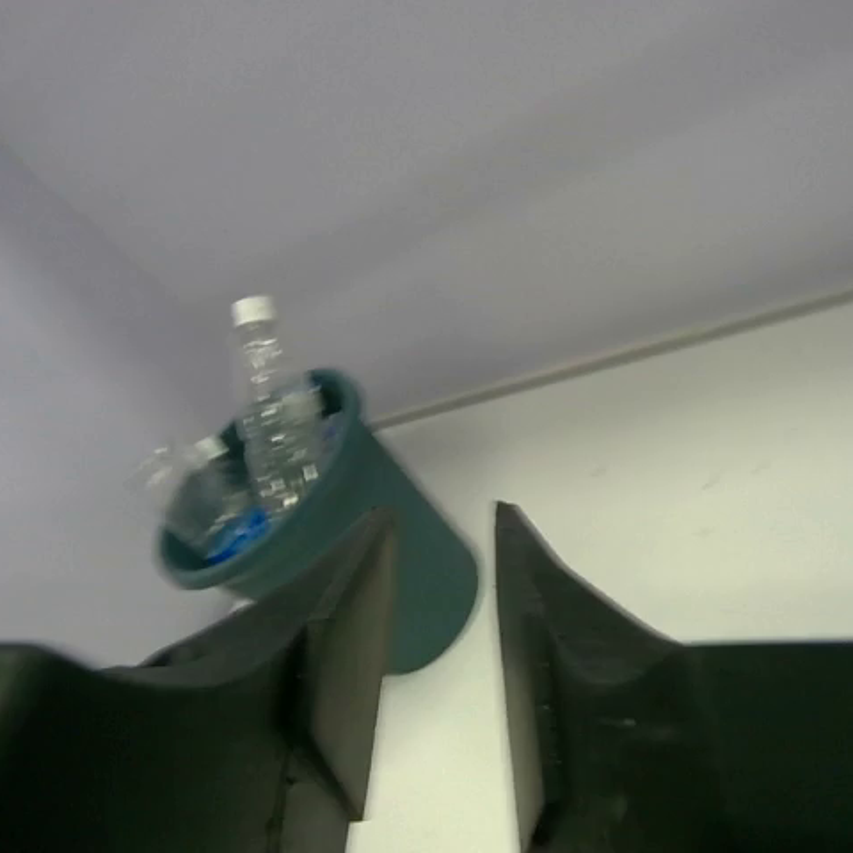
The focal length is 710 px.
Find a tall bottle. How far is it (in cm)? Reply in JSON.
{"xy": [279, 413], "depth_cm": 55.6}
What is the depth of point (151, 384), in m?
0.904
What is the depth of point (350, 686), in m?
0.107
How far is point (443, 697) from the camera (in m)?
0.633
